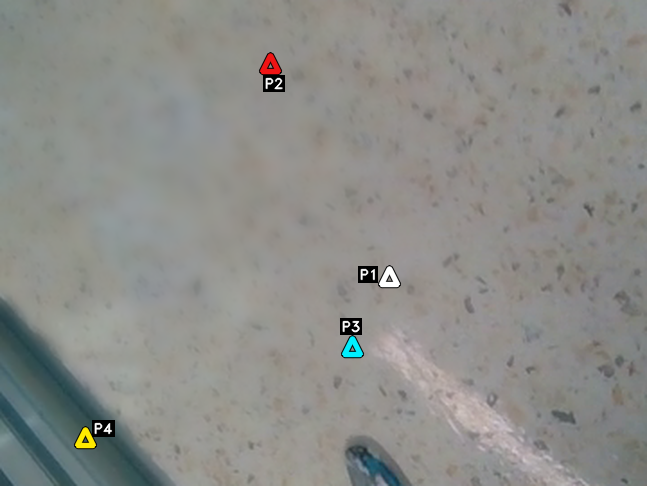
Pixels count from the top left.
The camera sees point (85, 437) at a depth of 27.0 cm.
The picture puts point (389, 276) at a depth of 18.0 cm.
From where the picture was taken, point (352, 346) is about 18.6 cm away.
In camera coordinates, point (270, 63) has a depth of 20.9 cm.
